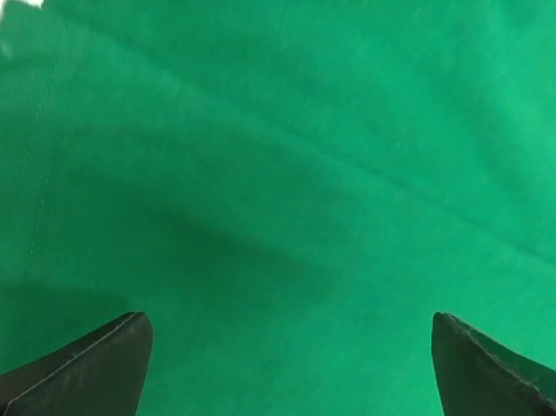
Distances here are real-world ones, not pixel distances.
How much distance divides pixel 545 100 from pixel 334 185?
10.2cm

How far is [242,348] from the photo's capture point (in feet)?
0.582

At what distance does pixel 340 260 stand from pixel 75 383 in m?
0.106

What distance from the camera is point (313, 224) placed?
0.177m

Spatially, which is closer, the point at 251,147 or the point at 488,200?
the point at 251,147

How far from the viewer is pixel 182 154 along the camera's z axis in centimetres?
15.6

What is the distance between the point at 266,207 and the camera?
0.557 feet

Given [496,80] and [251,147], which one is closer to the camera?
[251,147]

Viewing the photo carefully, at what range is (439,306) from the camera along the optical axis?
0.207 metres

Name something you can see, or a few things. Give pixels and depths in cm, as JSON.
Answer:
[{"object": "green cloth", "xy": [321, 122], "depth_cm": 17.0}]

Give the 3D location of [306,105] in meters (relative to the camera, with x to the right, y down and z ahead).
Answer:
(0.010, -0.033, 0.167)

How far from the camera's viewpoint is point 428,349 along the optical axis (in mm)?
210

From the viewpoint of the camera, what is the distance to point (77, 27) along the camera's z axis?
140 mm

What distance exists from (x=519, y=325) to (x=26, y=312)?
206 millimetres

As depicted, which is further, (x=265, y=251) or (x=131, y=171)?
(x=265, y=251)

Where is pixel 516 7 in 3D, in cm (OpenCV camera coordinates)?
(9.0, -7.6, 18.6)

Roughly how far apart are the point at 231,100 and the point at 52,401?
0.323ft

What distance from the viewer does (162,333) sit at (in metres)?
0.166
